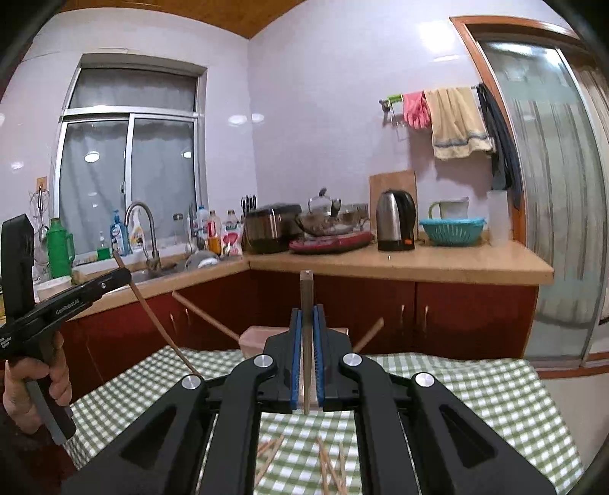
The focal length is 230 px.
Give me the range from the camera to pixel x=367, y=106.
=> 108.2 centimeters
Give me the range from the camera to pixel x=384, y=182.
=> 111.0 centimeters
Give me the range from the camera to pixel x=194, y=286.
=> 82.6 centimeters
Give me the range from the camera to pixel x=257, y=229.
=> 112.2 centimeters
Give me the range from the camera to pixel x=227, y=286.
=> 94.8 centimeters
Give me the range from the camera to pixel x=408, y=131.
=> 98.3 centimeters
